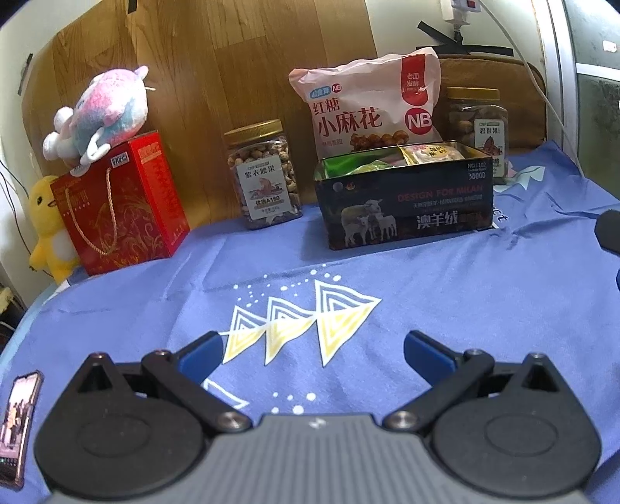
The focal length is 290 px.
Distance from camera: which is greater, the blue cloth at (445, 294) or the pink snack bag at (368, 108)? The pink snack bag.
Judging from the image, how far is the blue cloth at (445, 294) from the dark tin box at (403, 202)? 5 inches.
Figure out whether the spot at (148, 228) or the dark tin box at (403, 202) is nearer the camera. The dark tin box at (403, 202).
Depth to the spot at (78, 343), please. 10 inches.
